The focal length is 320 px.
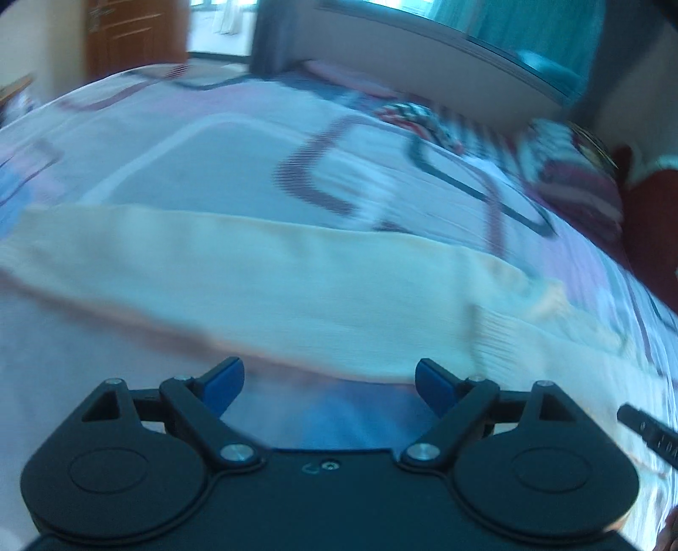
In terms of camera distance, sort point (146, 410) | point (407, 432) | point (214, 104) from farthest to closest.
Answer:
point (214, 104) → point (407, 432) → point (146, 410)

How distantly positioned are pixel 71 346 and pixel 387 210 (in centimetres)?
29.5

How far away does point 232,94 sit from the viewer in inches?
15.87

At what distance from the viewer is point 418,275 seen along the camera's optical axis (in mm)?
258

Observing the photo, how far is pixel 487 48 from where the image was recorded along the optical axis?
4.128ft

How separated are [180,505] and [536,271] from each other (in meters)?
0.386

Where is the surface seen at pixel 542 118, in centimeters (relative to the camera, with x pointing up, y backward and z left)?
(102.2, -137.5, -126.4)

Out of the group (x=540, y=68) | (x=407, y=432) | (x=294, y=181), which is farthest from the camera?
(x=540, y=68)

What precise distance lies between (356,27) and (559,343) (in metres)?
1.954

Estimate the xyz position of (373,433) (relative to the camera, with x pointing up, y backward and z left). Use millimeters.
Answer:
(-85, -170, -24)

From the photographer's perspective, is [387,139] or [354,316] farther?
[387,139]

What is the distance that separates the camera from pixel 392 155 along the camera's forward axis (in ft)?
1.252

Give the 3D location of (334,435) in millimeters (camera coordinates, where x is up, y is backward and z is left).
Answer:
(-83, -165, -1)

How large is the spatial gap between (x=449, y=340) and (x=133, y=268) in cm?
23.7

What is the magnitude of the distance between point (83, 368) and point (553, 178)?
1542mm

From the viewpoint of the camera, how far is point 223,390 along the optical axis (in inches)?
4.66

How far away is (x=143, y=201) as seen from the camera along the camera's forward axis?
0.234 meters

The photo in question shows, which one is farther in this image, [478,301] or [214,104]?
[214,104]

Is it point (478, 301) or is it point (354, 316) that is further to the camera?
point (478, 301)

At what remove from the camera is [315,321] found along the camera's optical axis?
20.8cm

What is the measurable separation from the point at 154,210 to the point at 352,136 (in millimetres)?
278

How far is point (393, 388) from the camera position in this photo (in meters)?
0.190

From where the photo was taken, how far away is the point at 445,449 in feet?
0.200
